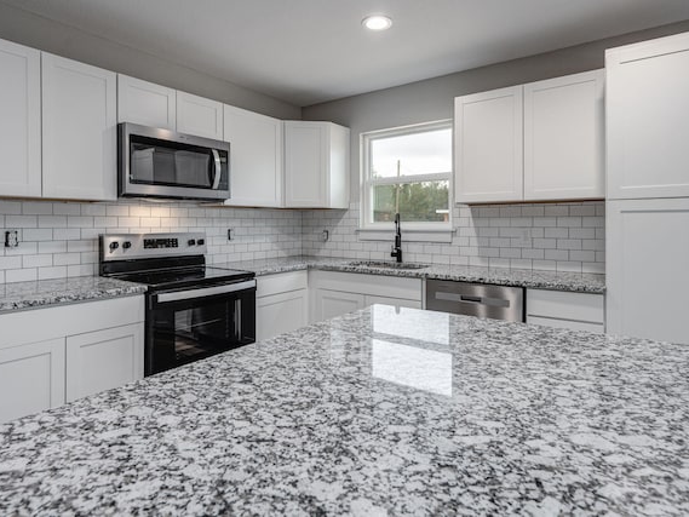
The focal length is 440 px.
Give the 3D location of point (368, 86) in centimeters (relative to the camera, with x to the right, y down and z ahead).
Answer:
(21, -150, 384)

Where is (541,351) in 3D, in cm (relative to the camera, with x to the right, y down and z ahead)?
(48, 23, 108)

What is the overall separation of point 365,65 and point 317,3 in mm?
1002

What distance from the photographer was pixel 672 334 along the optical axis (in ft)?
7.58

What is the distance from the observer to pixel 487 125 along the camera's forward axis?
305 cm

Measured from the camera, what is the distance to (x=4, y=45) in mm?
2102

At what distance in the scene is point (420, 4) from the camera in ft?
7.99

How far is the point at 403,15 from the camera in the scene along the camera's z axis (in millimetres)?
2556

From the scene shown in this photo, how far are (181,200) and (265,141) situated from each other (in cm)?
100

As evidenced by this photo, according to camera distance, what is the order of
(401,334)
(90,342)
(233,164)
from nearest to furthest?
(401,334)
(90,342)
(233,164)

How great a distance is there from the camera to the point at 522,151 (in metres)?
2.93

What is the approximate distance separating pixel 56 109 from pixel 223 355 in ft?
6.71

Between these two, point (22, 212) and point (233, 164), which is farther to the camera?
point (233, 164)

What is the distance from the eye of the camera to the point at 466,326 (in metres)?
1.33

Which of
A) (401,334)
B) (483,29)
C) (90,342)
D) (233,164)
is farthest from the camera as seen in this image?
(233,164)

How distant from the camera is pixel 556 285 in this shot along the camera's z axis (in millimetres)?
2577

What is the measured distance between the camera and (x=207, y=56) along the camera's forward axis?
3117 millimetres

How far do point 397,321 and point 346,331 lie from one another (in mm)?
196

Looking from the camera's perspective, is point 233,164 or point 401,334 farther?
point 233,164

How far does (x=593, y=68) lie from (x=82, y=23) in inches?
128

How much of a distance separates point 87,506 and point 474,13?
9.37 feet

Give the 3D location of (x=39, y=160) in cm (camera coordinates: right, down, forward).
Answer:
(-160, -51, 224)

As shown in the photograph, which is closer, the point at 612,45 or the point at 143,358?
the point at 143,358
